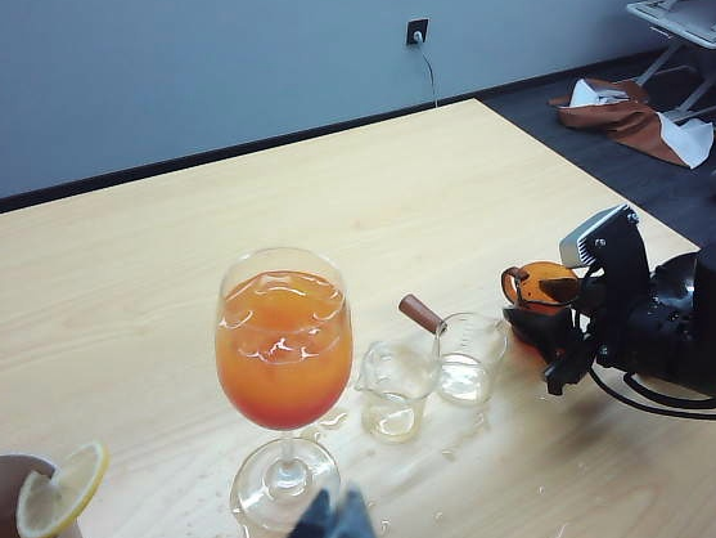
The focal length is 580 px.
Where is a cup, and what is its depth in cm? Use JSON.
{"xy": [471, 340], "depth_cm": 55.9}
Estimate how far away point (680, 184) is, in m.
2.400
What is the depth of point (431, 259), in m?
0.641
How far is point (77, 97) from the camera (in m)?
1.711
